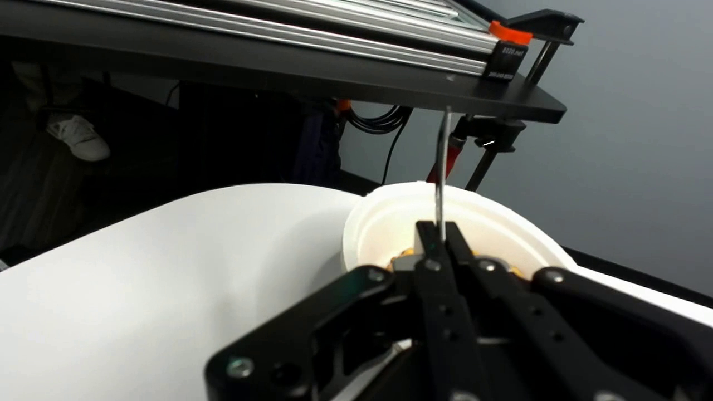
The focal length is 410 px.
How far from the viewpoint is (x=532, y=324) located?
0.303 feet

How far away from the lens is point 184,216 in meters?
0.280

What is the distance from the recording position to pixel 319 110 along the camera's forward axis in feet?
4.294

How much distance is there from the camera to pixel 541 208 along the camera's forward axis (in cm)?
162.6

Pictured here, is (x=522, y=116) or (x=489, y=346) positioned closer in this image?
(x=489, y=346)

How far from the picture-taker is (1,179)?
121.4 centimetres

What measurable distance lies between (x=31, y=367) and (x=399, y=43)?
32.9cm

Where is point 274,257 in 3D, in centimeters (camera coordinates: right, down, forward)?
(-5.7, 3.7, 27.5)

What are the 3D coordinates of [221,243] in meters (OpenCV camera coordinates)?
(-0.091, 0.027, 0.271)

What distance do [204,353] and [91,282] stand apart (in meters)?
0.077

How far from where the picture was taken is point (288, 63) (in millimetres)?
296

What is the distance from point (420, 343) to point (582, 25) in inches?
57.31

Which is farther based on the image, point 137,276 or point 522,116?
point 522,116

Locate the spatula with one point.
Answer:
[443, 167]

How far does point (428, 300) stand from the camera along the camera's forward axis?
0.102 m

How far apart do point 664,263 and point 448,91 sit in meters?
1.708

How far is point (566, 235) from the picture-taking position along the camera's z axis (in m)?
1.661

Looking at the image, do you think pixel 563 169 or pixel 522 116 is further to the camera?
pixel 563 169
